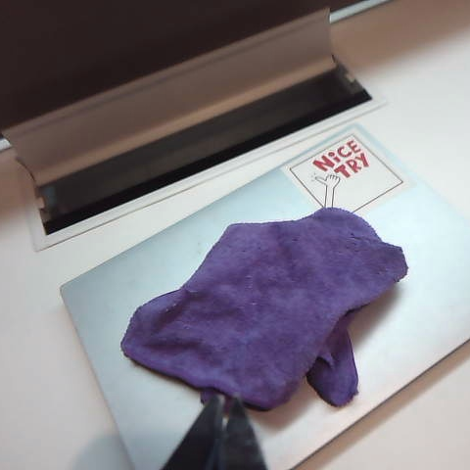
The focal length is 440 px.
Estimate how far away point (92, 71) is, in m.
0.477
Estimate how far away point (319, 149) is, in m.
0.450
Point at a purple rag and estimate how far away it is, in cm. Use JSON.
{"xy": [258, 318], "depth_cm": 31.7}
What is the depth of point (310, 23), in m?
0.517
